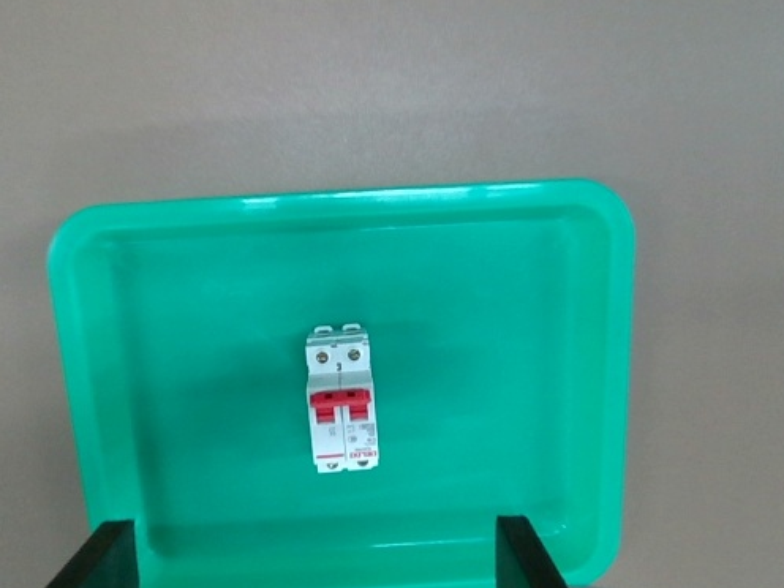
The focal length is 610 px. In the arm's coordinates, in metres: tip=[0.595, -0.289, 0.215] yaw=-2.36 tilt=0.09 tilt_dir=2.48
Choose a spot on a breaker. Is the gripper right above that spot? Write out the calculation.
Breaker: at (342, 399)
Where the gripper would land: (329, 348)
Gap right in the picture ≈ 0.006 m
Gap up in the picture ≈ -0.019 m
Picture right, in the arm's axes = (cos(yaw), sin(yaw)) = (cos(-2.36), sin(-2.36)) = (-0.710, -0.704)
Picture up, in the arm's axes = (-sin(yaw), cos(yaw)) = (0.704, -0.710)
Move = gap right × picture right + gap up × picture up = 0.006 × (-0.710, -0.704) + (-0.019) × (0.704, -0.710) = (-0.018, 0.009) m
New position = tip + move = (0.595, -0.289) + (-0.018, 0.009) = (0.577, -0.280) m
Length of the move = √((-0.018)² + 0.009²) = 0.02012 m
Lined up (within 0.02 m)? 0.02012 ≥ 0.02, so no
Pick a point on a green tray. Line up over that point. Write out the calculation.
Green tray: at (163, 320)
Where the gripper would land: (329, 348)
Gap right in the picture ≈ -0.103 m
Gap up in the picture ≈ 0.008 m
Picture right, in the arm's axes = (cos(yaw), sin(yaw)) = (cos(-2.36), sin(-2.36)) = (-0.710, -0.704)
Picture up, in the arm's axes = (-sin(yaw), cos(yaw)) = (0.704, -0.710)
Move = gap right × picture right + gap up × picture up = -0.103 × (-0.710, -0.704) + 0.008 × (0.704, -0.710) = (0.079, 0.067) m
New position = tip + move = (0.595, -0.289) + (0.079, 0.067) = (0.674, -0.222) m
Length of the move = √(0.079² + 0.067²) = 0.104 m
Lined up before moving (within 0.02 m)? 0.104 ≥ 0.02, so no
